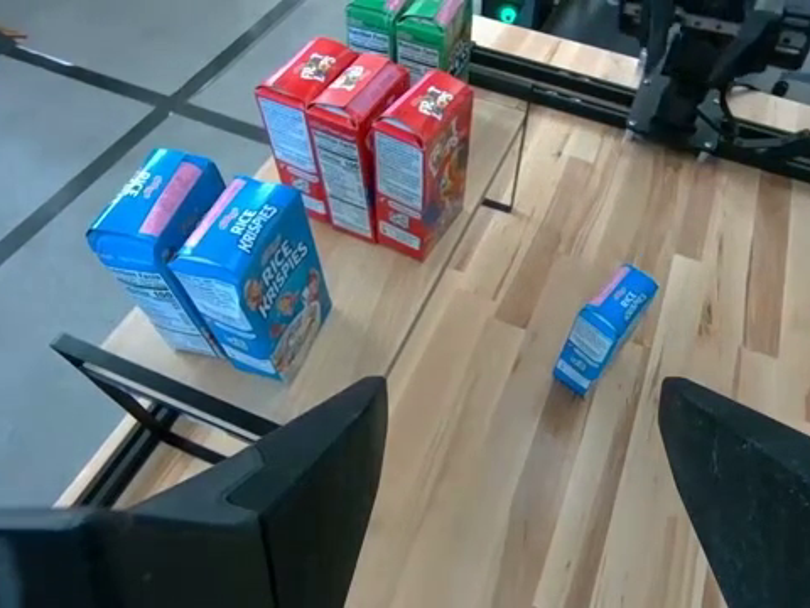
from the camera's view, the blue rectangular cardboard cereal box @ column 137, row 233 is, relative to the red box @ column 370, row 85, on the left.
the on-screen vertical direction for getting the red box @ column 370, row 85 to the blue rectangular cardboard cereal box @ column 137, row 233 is down
